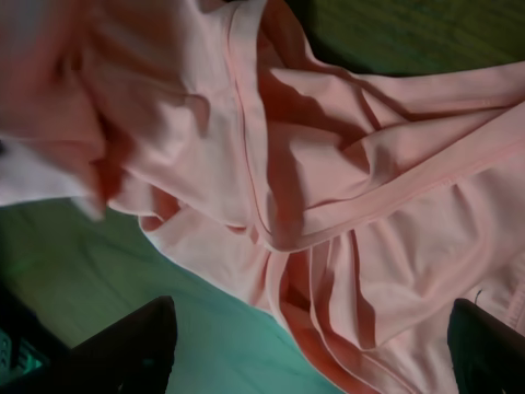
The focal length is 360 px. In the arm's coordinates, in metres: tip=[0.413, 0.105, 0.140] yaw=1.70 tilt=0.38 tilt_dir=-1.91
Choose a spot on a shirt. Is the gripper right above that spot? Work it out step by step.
Shirt: at (405, 219)
Where the gripper would land: (385, 203)
Gap right in the image: about 0.010 m
Gap up in the image: about -0.013 m
Image right, in the arm's axes = (cos(yaw), sin(yaw)) = (cos(1.70), sin(1.70)) = (-0.129, 0.992)
Image up, in the arm's axes = (-sin(yaw), cos(yaw)) = (-0.992, -0.129)
Move = gap right * image right + gap up * image up = 0.010 * (-0.129, 0.992) + (-0.013) * (-0.992, -0.129) = (0.012, 0.012) m
Target = tip + move = (0.413, 0.105) + (0.012, 0.012) = (0.425, 0.117) m
Length of the move = sqrt(0.012^2 + 0.012^2) = 0.017 m
Lined up (within 0.02 m)? 0.017 < 0.02, so yes
